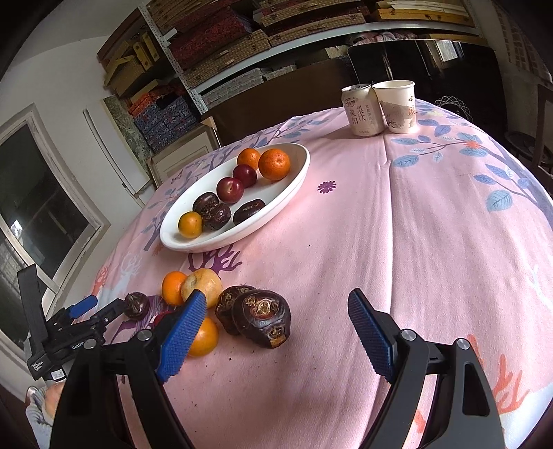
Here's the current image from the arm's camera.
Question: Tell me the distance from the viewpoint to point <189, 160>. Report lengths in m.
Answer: 1.254 m

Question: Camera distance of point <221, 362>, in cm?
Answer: 15.0 cm

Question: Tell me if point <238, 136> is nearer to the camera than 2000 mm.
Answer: Yes

